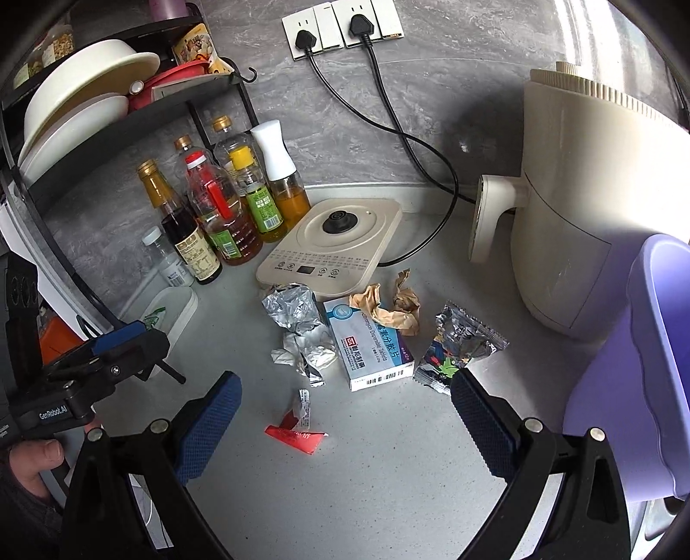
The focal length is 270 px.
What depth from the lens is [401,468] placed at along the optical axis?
0.623 ft

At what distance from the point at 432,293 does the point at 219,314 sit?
0.31 metres

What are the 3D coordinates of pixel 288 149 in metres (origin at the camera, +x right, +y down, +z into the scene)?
(-0.107, -0.278, 0.440)

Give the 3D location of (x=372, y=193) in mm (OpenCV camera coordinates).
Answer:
(48, -180, 443)

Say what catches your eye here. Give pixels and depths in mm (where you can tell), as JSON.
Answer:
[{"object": "purple bucket", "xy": [641, 380]}, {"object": "red wrapper", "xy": [295, 433], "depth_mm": 204}, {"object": "brown paper scrap", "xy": [407, 304], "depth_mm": 280}, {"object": "shiny snack wrapper", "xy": [458, 343], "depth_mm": 216}, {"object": "blue-and-white medicine box", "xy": [371, 348], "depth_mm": 249}, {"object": "black dish rack", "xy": [155, 115], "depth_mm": 229}]

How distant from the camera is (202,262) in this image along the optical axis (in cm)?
41.4

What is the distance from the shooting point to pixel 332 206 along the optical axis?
0.46m

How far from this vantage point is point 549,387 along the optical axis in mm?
193

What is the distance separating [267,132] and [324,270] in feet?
0.81

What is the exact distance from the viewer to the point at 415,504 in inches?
6.44

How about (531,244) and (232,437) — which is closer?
(531,244)

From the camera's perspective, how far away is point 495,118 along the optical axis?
0.27m

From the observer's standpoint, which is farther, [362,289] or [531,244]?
[362,289]

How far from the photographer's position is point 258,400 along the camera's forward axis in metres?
0.27

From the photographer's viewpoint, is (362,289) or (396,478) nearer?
(396,478)

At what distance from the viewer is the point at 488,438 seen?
2.80 inches

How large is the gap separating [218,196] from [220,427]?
37.7 centimetres

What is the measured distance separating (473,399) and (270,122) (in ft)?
1.49
